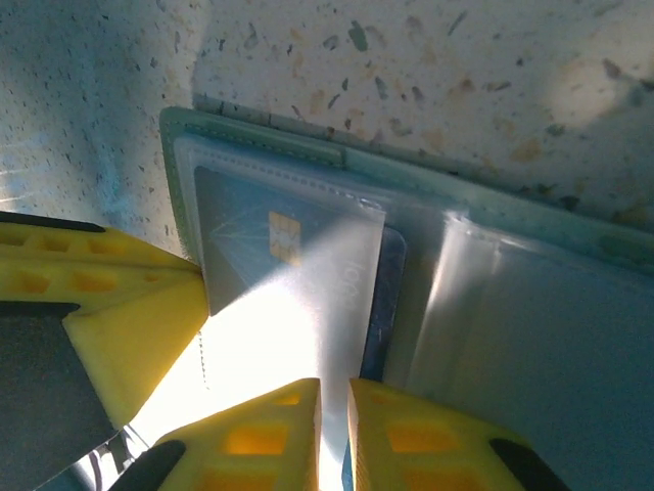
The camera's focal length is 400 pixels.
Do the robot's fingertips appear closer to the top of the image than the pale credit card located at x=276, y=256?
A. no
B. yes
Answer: A
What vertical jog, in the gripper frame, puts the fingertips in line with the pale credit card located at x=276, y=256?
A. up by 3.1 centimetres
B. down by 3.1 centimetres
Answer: A
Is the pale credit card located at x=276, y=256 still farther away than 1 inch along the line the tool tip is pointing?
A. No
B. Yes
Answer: A
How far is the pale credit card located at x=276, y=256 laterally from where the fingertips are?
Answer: left by 1.3 centimetres
